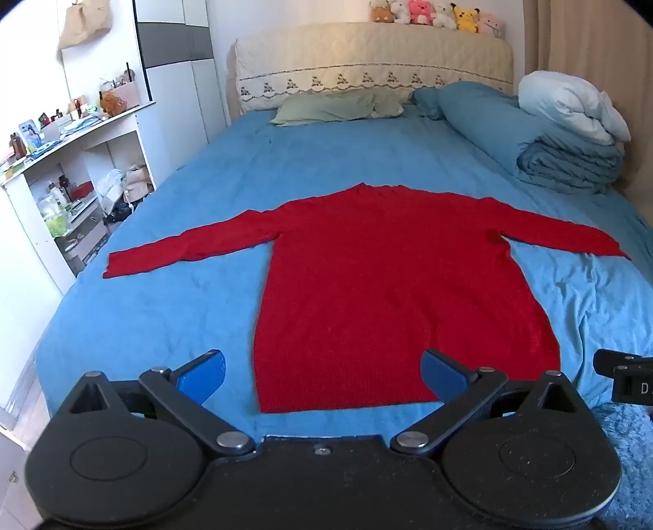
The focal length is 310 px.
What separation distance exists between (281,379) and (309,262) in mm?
199

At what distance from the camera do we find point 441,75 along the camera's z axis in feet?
4.915

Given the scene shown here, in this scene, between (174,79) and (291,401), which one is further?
(174,79)

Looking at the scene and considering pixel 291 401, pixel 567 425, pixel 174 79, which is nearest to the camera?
pixel 567 425

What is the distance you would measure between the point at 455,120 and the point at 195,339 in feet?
4.314

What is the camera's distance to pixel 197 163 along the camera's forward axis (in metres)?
1.031

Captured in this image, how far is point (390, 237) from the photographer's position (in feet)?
1.613

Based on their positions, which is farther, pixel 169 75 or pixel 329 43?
pixel 329 43

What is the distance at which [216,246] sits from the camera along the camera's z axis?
525 millimetres

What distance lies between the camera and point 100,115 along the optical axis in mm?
1061

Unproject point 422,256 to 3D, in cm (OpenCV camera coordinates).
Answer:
(14.2, -3.8, 44.1)

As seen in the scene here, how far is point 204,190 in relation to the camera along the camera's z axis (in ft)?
2.750

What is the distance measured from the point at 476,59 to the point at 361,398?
6.937ft

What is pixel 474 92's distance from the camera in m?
1.057

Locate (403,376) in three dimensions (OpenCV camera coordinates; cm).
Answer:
(7.7, 9.4, 29.2)

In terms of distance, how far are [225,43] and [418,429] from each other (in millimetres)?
2442

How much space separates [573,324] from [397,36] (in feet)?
6.252

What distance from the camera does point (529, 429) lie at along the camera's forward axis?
55mm

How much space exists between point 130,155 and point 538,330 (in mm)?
1705

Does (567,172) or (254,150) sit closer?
(567,172)

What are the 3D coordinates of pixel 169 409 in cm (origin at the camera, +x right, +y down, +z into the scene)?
(-4.1, 3.4, 6.9)

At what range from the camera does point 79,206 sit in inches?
41.72

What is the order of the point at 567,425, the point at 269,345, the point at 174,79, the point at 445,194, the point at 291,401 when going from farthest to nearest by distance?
the point at 174,79 → the point at 445,194 → the point at 269,345 → the point at 291,401 → the point at 567,425
